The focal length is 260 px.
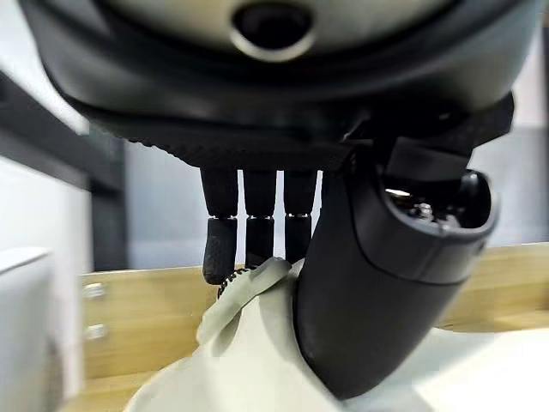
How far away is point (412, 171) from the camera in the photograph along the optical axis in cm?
5.6

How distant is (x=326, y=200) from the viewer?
0.066 metres

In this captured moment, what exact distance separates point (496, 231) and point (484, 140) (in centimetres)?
34.8

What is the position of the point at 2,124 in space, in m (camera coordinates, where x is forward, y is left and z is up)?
(0.100, 0.112, 0.036)

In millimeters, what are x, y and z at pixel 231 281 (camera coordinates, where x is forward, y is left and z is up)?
(108, 23, -27)

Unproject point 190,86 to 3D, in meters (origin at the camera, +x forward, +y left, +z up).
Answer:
(0.051, 0.019, 0.026)

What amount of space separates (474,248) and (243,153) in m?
0.058

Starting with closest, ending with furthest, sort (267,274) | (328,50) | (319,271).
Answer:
(328,50)
(319,271)
(267,274)

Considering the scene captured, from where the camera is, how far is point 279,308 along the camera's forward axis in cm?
8.9

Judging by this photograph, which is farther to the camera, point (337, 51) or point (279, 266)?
point (279, 266)

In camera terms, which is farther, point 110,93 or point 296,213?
point 296,213

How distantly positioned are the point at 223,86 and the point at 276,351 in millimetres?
78

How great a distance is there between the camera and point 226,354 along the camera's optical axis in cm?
10.2

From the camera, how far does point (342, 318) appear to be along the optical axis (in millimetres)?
68

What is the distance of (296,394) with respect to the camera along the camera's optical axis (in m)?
0.082

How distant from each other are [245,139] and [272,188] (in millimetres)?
80

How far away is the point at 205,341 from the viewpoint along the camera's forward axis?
11.7cm

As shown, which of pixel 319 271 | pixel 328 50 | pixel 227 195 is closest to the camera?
pixel 328 50

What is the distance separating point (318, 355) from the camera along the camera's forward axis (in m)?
0.079

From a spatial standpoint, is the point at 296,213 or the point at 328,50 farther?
the point at 296,213

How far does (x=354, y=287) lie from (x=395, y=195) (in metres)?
0.024

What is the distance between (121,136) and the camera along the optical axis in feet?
0.207

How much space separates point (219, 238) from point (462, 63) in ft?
0.406
